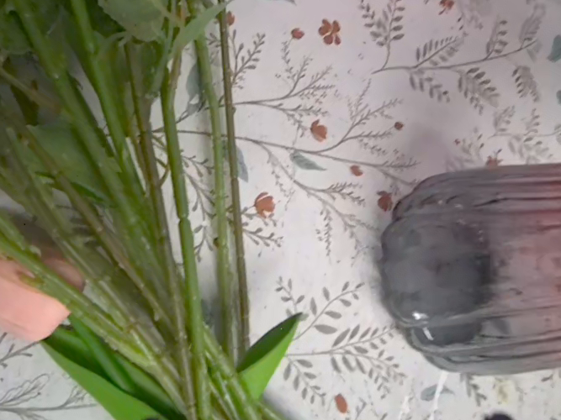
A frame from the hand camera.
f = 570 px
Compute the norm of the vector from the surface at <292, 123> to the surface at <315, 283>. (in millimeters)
About 81 mm
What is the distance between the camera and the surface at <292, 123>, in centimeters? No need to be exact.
About 31 cm
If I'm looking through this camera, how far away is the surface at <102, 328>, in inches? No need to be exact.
About 9 in
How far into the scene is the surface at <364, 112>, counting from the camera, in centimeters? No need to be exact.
About 33 cm
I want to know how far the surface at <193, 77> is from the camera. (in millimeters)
About 288 mm
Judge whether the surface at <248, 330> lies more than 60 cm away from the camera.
No
